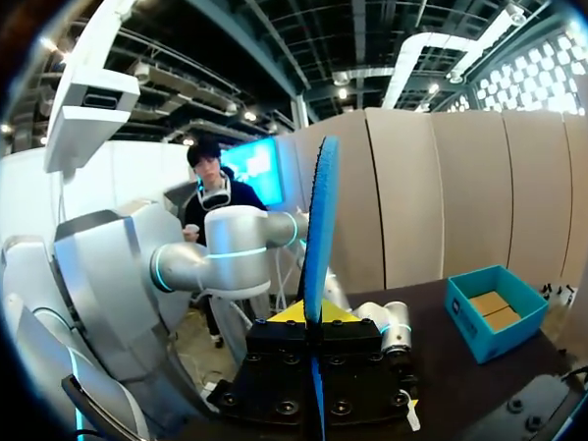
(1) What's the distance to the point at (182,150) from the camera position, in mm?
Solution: Around 3145 mm
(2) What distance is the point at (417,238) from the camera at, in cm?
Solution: Around 160.8 cm
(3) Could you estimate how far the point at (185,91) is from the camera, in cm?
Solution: Around 363.1 cm
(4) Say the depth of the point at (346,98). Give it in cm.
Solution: Around 575.6 cm
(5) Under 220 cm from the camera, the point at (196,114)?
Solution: No
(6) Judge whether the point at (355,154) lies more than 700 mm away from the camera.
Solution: Yes
